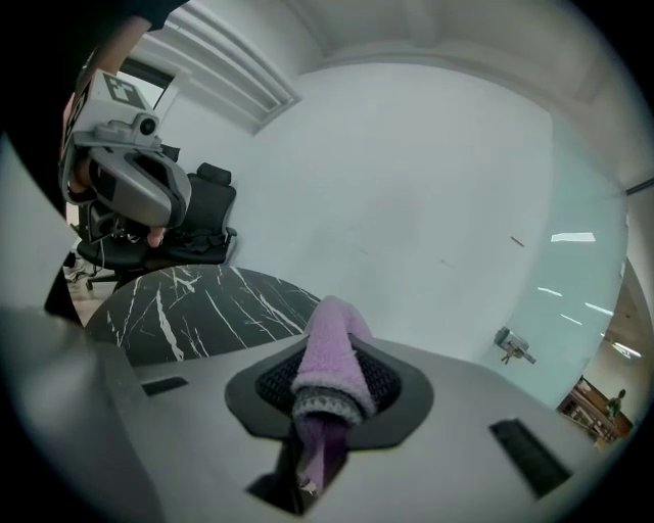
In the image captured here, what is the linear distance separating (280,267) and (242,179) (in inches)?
43.58

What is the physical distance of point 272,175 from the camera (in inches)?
45.41

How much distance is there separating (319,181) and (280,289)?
2.354 feet

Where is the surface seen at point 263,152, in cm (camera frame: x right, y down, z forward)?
(-66.3, -104.6, 124.2)

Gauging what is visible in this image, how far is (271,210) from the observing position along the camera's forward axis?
1124 mm

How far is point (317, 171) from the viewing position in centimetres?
94.0

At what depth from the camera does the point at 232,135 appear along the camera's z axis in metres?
1.18

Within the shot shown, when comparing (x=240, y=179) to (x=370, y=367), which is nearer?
(x=370, y=367)

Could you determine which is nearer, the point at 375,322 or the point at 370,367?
the point at 370,367

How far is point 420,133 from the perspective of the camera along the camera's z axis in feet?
2.04

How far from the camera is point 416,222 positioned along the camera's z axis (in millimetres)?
664

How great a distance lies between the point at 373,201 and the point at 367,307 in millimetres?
555

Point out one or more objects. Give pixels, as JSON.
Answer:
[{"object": "cloth", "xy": [330, 358]}]

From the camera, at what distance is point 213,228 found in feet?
4.18

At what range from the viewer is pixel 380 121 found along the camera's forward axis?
0.72 m

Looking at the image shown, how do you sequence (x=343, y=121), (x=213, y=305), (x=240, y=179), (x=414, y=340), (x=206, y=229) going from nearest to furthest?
(x=213, y=305), (x=414, y=340), (x=343, y=121), (x=206, y=229), (x=240, y=179)

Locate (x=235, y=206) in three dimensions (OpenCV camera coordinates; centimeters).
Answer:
(-98.0, -54.8, 137.8)

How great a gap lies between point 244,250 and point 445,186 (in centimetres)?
147.9
